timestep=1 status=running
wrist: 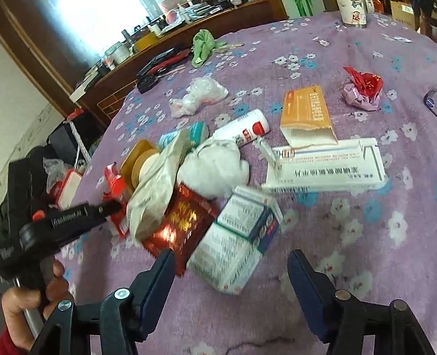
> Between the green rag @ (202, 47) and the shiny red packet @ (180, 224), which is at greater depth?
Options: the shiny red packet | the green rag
the green rag
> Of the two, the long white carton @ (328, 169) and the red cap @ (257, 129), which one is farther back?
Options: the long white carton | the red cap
the red cap
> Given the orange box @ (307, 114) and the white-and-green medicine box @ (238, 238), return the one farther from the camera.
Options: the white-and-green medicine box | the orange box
the orange box
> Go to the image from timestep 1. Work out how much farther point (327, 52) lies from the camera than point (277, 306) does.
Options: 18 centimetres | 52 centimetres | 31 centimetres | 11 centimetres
18 centimetres
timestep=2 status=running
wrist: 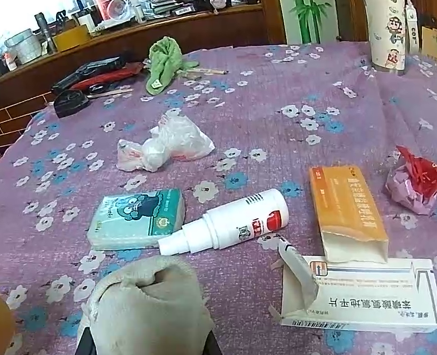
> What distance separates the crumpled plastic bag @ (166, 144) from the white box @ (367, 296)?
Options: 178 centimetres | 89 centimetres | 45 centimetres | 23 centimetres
23 centimetres
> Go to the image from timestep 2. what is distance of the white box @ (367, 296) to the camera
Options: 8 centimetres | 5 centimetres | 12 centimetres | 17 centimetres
17 centimetres
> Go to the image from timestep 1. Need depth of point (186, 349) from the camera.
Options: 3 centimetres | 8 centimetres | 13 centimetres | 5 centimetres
13 centimetres
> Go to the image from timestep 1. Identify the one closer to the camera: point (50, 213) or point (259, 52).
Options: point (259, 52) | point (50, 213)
point (50, 213)
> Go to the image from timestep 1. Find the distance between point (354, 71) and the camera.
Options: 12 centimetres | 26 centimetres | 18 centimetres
18 centimetres
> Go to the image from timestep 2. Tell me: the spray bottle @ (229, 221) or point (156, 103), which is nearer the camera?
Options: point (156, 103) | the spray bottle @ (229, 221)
the spray bottle @ (229, 221)
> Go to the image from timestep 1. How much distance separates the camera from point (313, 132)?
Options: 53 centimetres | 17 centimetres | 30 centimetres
17 centimetres
